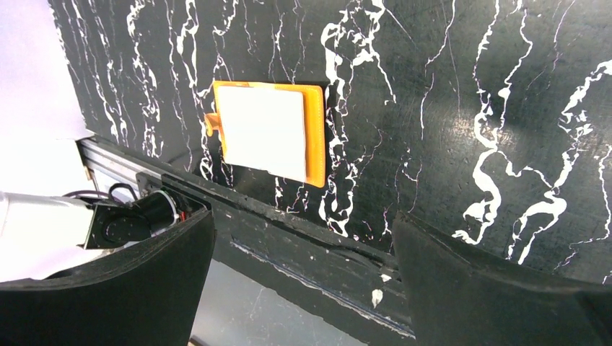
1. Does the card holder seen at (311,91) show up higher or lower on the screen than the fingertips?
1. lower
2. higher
2
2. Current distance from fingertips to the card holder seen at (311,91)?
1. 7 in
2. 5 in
1
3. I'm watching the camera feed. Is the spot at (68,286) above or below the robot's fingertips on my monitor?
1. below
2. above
1
